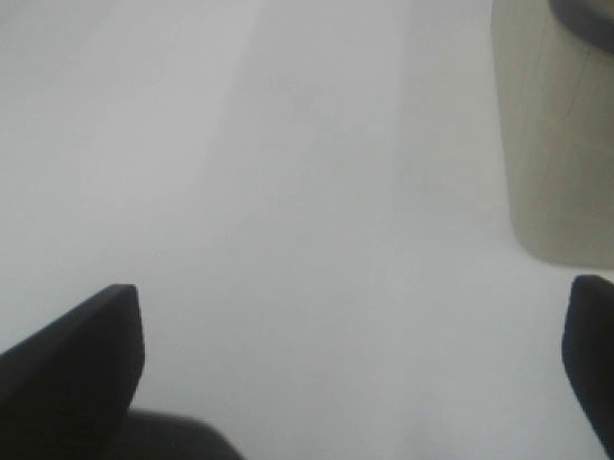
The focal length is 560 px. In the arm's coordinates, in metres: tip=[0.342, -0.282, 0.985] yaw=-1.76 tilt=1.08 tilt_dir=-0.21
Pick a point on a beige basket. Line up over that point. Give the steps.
Beige basket: at (602, 116)
Going straight down, the gripper lands: below the image
Offset right in the image ≈ 0.127 m
Offset up in the image ≈ 0.143 m
Image right, in the arm's axes = (cos(yaw), sin(yaw)) = (cos(-1.76), sin(-1.76)) = (-0.188, -0.982)
Image up, in the arm's axes = (-sin(yaw), cos(yaw)) = (0.982, -0.188)
Move = offset right × image right + offset up × image up = 0.127 × (-0.188, -0.982) + 0.143 × (0.982, -0.188) = (0.117, -0.152) m
New position = tip + move = (0.342, -0.282) + (0.117, -0.152) = (0.459, -0.434) m
Distance to move = √(0.117² + (-0.152)²) = 0.192 m
Lined up to begin with (within 0.02 m)? 0.192 ≥ 0.02, so no
